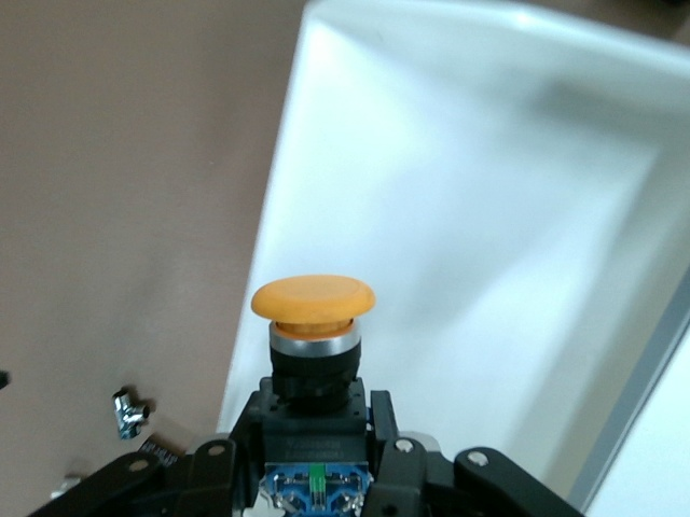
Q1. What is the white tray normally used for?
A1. It is used for holding or sorting items.

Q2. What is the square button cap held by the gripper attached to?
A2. The cap is round, not square; it's attached to a black body with a silver ring.

Q3. Say how much deeper the spot at pixel [119, 451] sits than the spot at pixel [477, 197]. Round it. Tell me briefly.
A3. Just about 13 in.

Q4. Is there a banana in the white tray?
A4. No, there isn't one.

Q5. Work out how far the spot at pixel [623, 459] is from the button at [314, 322]. Round it. Tell me briefly.
A5. ~9 in

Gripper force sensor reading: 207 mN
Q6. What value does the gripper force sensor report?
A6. 207 mN

